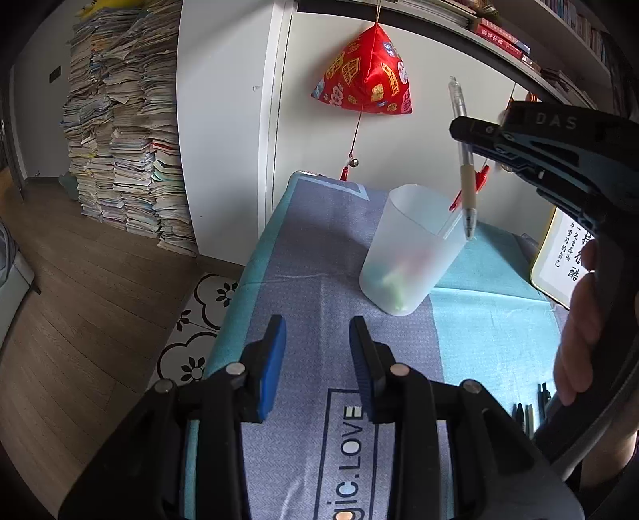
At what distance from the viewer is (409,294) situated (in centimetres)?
19.8

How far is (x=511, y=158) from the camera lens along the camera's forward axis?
10.5 centimetres

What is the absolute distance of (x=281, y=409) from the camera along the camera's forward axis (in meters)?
0.14

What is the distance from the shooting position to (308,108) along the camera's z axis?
1.579 ft

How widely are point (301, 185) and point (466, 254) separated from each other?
0.846 ft

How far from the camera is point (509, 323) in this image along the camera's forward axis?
8.95 inches

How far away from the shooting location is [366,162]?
0.56m

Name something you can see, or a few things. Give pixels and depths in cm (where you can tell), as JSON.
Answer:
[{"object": "red hanging ornament", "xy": [364, 76], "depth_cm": 28.2}, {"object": "yellow-framed board", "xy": [567, 256]}, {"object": "frosted white cup", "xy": [407, 252], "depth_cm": 17.0}, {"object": "blue patterned desk cloth", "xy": [304, 256], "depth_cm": 24.7}, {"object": "clear pen", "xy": [463, 160]}]

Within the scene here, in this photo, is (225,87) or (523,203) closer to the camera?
(225,87)

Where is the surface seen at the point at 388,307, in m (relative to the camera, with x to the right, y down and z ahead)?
(0.061, 0.042, 0.212)

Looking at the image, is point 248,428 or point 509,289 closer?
point 248,428

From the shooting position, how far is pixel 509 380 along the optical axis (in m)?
0.17

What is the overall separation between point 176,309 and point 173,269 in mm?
186

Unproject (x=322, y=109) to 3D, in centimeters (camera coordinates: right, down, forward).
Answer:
(0.4, -34.3, 47.8)

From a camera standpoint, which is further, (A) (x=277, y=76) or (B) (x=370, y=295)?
(A) (x=277, y=76)

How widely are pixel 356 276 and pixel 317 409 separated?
0.13m

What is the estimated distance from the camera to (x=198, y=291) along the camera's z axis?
0.79 m

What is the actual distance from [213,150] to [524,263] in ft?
2.34
